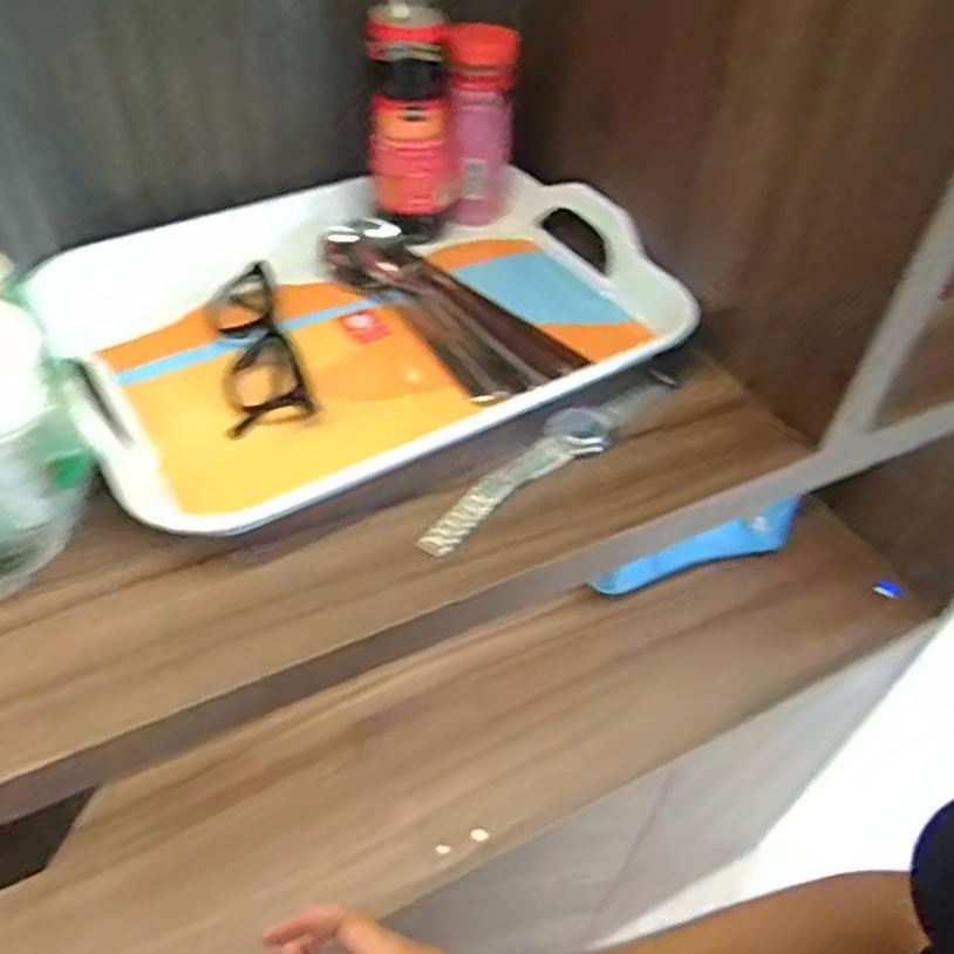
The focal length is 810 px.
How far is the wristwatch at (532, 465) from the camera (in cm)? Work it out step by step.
Edge pixels: (417, 541), (667, 374)
True size: about 17.4 cm
Size in pixels = sqrt((667 - 417)^2 + (541 - 374)^2) = 301 px
Depth = focal length * true size / size in pixels = 810 * 17.4 / 301 = 46.8 cm
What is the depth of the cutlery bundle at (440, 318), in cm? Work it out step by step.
Edge pixels: (323, 234), (542, 386)
True size: about 17.7 cm
Size in pixels = sqrt((542 - 323)^2 + (386 - 234)^2) = 267 px
Depth = focal length * true size / size in pixels = 810 * 17.7 / 267 = 53.7 cm
